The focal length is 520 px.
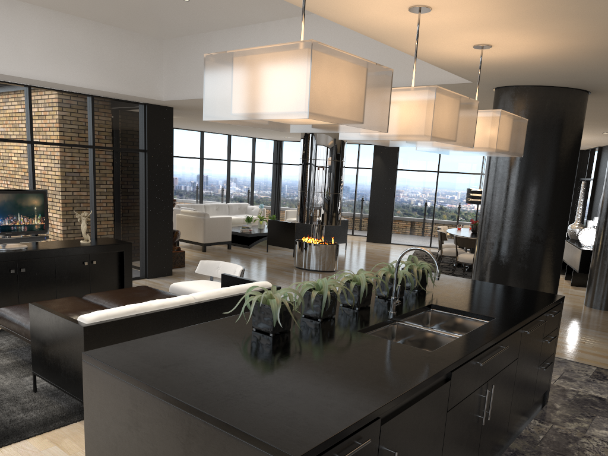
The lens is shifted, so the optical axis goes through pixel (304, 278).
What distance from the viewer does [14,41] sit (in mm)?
5922

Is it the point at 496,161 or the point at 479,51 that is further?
the point at 496,161

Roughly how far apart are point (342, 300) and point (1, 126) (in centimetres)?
561

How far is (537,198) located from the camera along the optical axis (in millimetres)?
4924

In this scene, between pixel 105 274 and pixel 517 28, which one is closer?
pixel 517 28

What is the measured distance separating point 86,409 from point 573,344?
5.86 metres

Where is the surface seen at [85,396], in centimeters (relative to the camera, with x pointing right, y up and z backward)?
(-93, -51, -223)

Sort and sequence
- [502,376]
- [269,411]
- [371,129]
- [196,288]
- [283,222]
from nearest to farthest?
[269,411]
[371,129]
[502,376]
[196,288]
[283,222]

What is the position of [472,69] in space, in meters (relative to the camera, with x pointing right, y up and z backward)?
(1.35, 1.68, -4.21)

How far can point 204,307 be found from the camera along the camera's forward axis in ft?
14.4

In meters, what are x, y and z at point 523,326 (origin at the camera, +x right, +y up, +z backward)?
(1.32, -0.29, -3.14)

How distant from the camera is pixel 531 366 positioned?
11.3 feet

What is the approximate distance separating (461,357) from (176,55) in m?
6.45

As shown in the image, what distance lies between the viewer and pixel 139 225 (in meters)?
8.34

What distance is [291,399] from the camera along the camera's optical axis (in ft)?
6.13

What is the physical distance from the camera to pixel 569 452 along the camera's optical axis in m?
3.31

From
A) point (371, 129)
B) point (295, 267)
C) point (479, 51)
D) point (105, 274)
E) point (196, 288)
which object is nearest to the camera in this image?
point (371, 129)

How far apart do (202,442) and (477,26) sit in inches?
107

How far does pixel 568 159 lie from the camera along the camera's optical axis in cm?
491

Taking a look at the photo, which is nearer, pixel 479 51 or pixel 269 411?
pixel 269 411

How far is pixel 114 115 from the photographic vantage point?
7693 mm

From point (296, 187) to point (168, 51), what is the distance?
9.21m

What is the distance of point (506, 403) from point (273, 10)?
4907 mm
